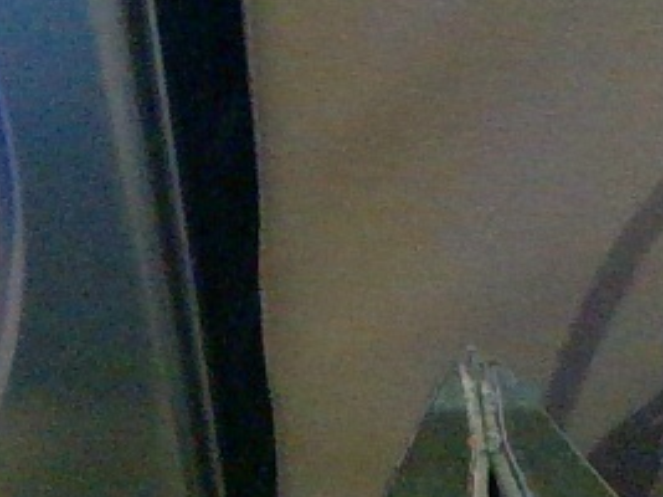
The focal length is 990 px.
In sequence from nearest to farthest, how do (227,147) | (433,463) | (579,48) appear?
(433,463) → (579,48) → (227,147)

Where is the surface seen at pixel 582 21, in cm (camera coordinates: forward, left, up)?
(29.4, -7.6, 6.9)

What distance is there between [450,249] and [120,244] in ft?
0.368

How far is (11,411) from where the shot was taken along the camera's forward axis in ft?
1.219

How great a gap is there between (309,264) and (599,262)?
0.102m

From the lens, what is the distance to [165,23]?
0.995ft

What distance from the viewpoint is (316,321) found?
0.370 meters

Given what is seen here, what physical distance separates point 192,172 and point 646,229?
0.156 meters

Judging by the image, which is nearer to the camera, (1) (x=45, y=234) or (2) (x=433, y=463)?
(2) (x=433, y=463)

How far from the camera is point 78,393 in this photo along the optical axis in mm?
365

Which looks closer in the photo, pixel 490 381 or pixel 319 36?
pixel 490 381

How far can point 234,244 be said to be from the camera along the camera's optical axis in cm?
36.3

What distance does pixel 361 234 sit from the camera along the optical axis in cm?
34.6

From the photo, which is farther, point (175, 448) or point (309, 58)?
point (175, 448)

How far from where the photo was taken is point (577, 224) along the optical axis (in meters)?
0.336

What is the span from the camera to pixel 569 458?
0.276ft

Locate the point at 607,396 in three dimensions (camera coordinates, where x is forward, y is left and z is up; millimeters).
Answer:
(377, -105, -56)

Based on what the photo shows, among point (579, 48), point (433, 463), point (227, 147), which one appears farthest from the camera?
point (227, 147)

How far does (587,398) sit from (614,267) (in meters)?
0.061

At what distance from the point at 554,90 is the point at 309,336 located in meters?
0.132

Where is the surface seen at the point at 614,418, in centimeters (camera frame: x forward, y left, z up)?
(38.2, -10.9, -6.5)

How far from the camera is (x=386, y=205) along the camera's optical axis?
338mm
